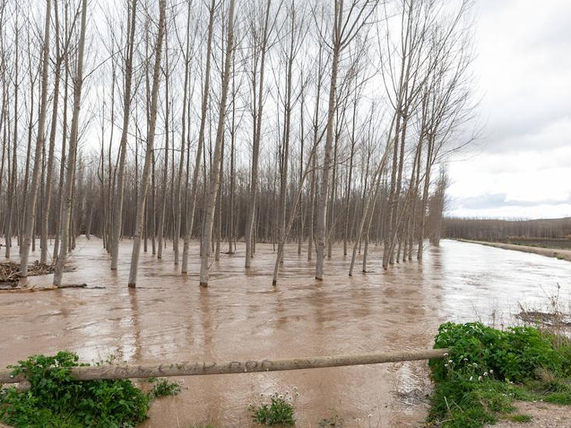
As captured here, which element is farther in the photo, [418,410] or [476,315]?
[476,315]

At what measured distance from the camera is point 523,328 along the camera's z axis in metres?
5.83

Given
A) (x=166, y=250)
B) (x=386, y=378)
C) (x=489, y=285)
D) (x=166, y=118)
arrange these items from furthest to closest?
1. (x=166, y=250)
2. (x=166, y=118)
3. (x=489, y=285)
4. (x=386, y=378)

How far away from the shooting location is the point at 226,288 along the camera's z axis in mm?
12182

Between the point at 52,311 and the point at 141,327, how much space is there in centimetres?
222

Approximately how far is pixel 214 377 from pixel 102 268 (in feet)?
38.9

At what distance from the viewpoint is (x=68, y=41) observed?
12321mm

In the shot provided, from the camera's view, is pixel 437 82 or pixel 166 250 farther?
pixel 166 250

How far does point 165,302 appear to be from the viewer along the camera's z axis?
980 cm

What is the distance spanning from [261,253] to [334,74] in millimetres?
14623

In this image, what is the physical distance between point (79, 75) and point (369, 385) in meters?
8.99

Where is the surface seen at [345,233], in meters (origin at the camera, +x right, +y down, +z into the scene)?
(3.30, 1.15, 26.75)

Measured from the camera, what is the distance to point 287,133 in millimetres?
17051

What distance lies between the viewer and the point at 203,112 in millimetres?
13168

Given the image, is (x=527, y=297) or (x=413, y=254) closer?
(x=527, y=297)

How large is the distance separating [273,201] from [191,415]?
28773 mm

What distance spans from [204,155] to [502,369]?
15338 mm

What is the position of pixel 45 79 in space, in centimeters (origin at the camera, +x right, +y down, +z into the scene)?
(-587, -327, 1127)

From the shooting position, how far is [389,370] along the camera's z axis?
5.89 metres

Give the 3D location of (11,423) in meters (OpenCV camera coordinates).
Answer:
(-2.26, 1.73, 3.65)

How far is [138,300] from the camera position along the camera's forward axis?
391 inches

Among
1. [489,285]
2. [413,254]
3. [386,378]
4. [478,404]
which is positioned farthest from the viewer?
[413,254]

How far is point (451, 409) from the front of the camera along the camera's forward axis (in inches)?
175
